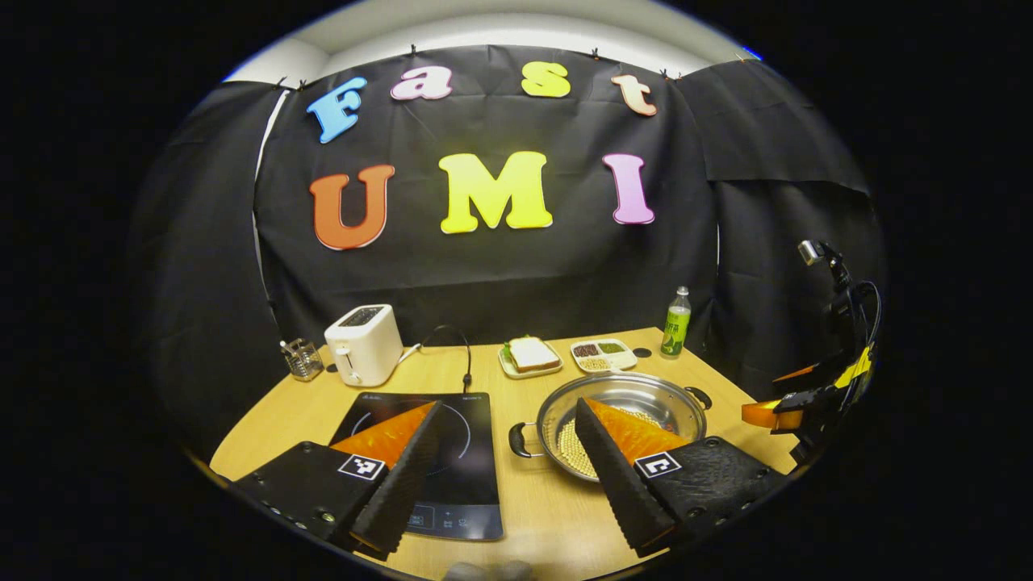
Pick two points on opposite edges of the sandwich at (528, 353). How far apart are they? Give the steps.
Physical size ≈ 10.4 cm
Edge pixels: (510, 357), (552, 350)
Size in pixels = √((552 − 510)² + (357 − 350)²) = 43 px
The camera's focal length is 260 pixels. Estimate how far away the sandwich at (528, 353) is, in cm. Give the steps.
Depth = focal length × physical size / size in pixels = 260 × 10.4 / 43 = 62.9 cm
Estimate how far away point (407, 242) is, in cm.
72.7
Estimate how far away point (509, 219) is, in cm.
76.2
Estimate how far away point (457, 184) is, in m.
0.719
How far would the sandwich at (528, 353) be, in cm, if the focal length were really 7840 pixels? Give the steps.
Depth = focal length × physical size / size in pixels = 7840 × 10.4 / 43 = 1896.2 cm
